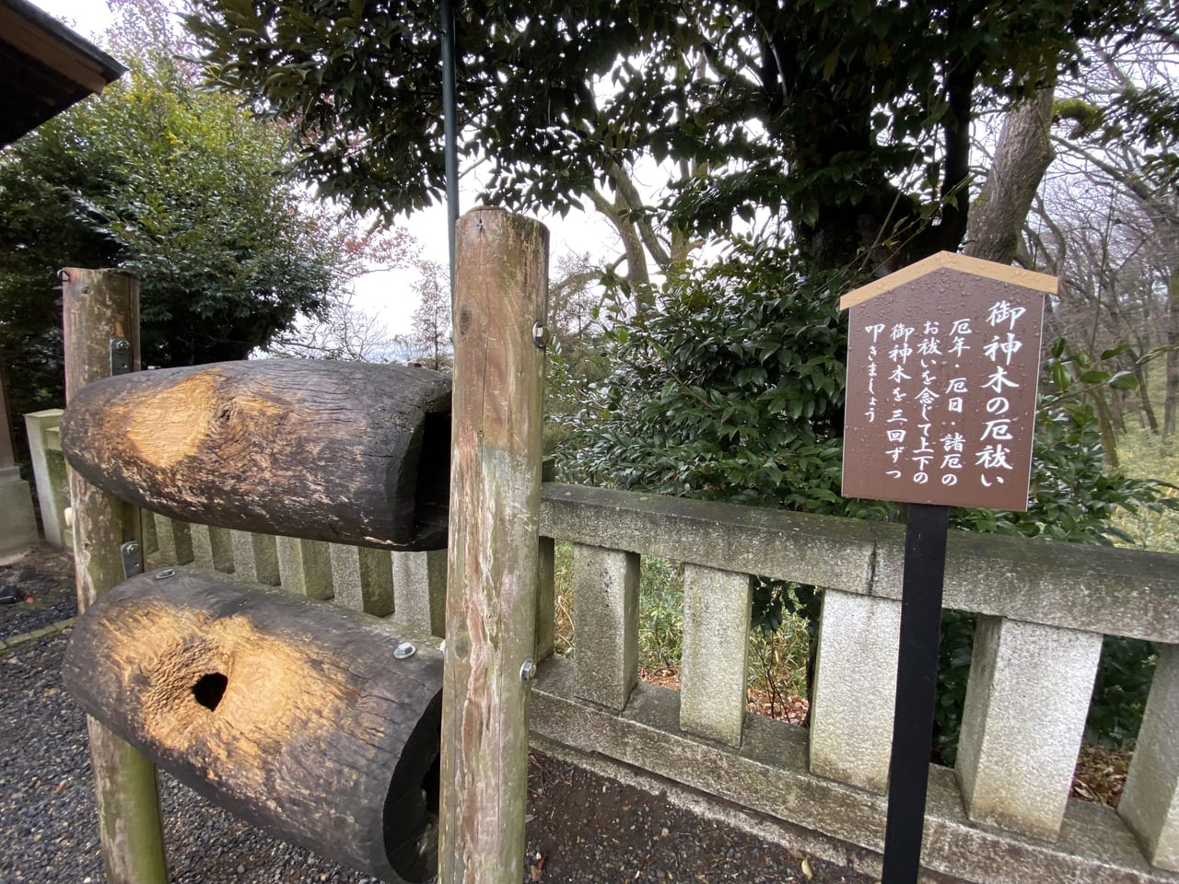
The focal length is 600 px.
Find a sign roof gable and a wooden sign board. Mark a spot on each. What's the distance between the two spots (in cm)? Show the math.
Sign roof gable: at (948, 264), depth: about 105.0 cm
Wooden sign board: at (943, 384), depth: about 107.2 cm
Gap across the image: about 20.9 cm
Depth gap = 107.2 - 105.0 = 2.2 cm
Distance = sqrt(gap across the image^2 + depth gap^2) = sqrt(20.9^2 + 2.2^2) = 21.0 cm
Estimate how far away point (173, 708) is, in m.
1.282
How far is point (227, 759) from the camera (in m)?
1.185
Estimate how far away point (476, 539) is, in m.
1.034
